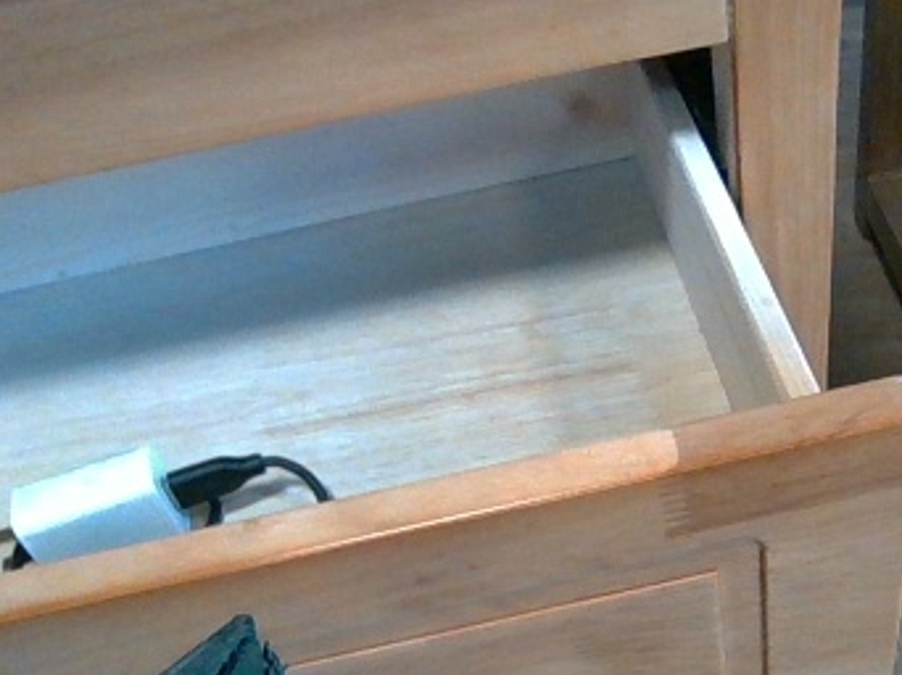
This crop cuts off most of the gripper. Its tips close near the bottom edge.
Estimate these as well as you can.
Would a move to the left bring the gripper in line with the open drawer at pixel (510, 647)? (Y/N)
Y
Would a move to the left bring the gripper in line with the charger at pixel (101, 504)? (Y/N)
Y
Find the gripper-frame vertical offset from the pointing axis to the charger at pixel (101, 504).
down 5.2 inches
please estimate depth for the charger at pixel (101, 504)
~13.7 inches
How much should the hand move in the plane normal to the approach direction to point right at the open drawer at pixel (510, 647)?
left 1.1 inches, down 4.4 inches
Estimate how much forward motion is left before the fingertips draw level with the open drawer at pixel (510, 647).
~4.8 inches
